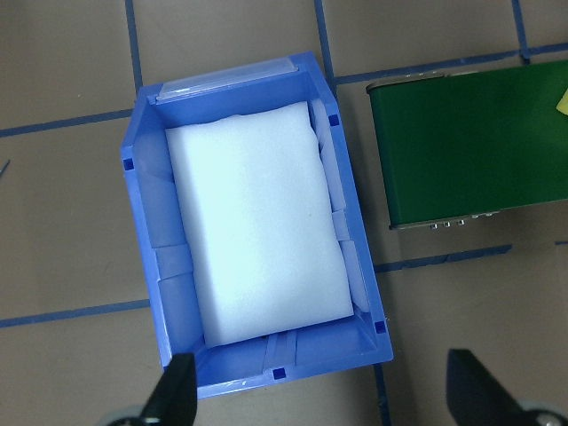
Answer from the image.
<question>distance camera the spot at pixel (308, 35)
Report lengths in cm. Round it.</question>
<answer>52 centimeters</answer>
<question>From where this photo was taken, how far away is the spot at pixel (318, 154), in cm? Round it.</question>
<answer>47 centimeters</answer>
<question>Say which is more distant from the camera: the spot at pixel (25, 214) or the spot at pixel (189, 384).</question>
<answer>the spot at pixel (25, 214)</answer>
